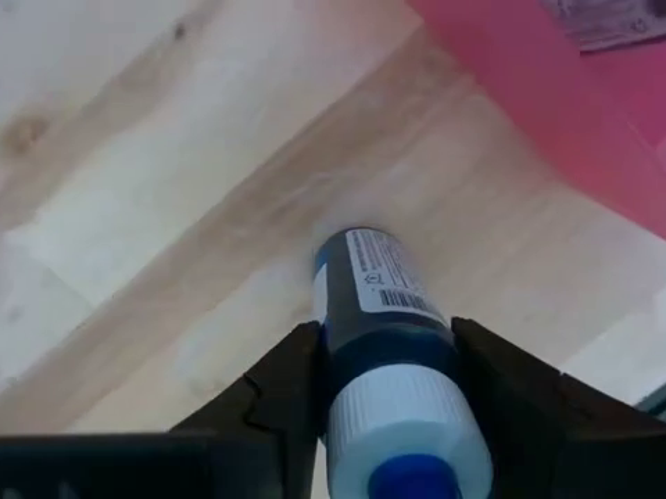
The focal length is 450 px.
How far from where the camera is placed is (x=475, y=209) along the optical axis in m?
0.16

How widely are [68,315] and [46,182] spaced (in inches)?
1.92

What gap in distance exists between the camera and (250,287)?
165 millimetres

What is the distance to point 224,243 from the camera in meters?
0.16

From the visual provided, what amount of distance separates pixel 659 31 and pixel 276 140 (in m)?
0.10

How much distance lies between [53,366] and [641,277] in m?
0.23

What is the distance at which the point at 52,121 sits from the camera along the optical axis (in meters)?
0.14

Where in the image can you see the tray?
(586,125)

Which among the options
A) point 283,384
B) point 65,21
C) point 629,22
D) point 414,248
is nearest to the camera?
point 283,384

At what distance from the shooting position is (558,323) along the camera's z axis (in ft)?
0.60

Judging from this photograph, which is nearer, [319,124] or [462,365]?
[462,365]

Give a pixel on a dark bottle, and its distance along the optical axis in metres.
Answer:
(376, 312), 0.095 metres

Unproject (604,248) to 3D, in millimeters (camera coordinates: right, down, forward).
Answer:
(106, 0, 173)

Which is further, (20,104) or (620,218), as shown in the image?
(620,218)

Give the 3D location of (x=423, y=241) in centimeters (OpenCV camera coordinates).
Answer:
(3.3, -0.3, 16.5)

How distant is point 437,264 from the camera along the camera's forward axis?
169 mm

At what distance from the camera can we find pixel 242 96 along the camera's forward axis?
143 mm

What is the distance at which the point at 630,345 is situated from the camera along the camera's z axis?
0.623 ft

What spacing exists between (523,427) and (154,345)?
0.14m
